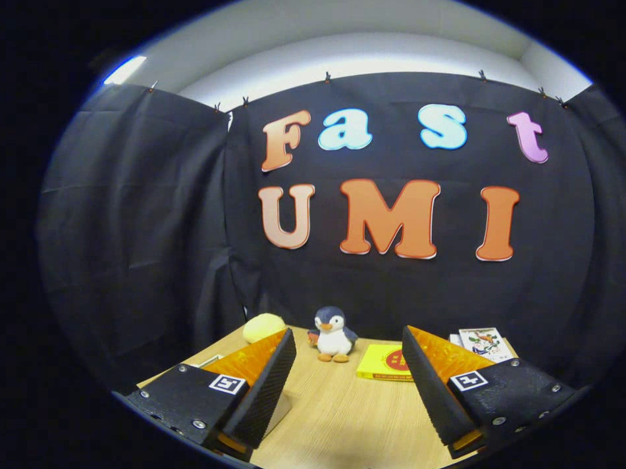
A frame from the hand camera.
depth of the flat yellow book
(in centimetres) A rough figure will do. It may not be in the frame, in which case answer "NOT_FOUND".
50 centimetres

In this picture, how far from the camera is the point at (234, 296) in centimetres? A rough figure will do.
112 centimetres

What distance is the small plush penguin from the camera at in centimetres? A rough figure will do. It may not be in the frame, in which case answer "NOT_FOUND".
62 centimetres

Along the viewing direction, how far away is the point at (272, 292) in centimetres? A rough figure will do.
109 centimetres

